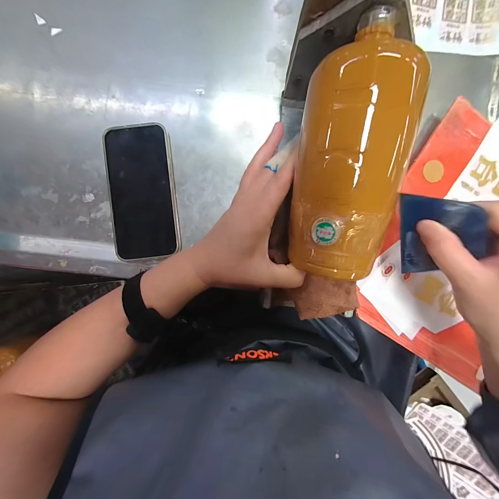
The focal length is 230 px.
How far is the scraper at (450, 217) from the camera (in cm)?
20.2
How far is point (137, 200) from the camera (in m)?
0.264
